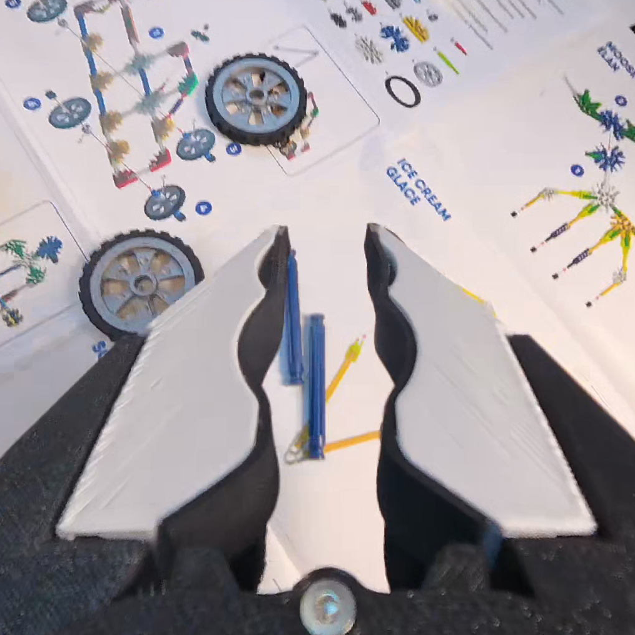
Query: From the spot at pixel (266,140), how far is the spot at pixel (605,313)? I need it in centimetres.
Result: Roughly 16.6 cm.
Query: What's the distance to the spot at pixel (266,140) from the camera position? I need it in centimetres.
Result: Roughly 21.6 cm.
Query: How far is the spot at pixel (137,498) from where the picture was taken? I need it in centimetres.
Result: Roughly 6.9 cm.
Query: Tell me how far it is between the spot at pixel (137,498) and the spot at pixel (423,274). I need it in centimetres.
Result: Roughly 7.2 cm.
